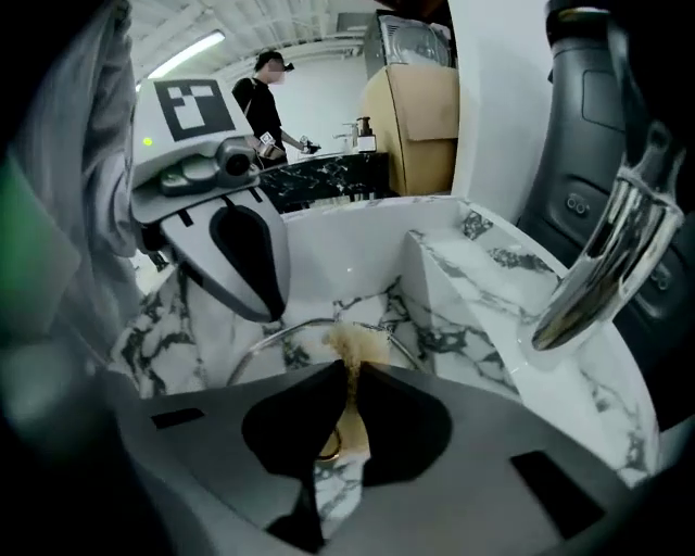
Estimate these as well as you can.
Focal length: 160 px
Checking: how far is the spot at pixel 391,172 from my camera right now, in cm?
Answer: 61.3 cm
What distance separates the yellowish sponge at pixel 352,345 from the spot at pixel 391,172, in cm?
Answer: 73.6 cm
Give me the depth of the yellowish sponge at pixel 352,345. In cm, please.
Answer: 11.6 cm
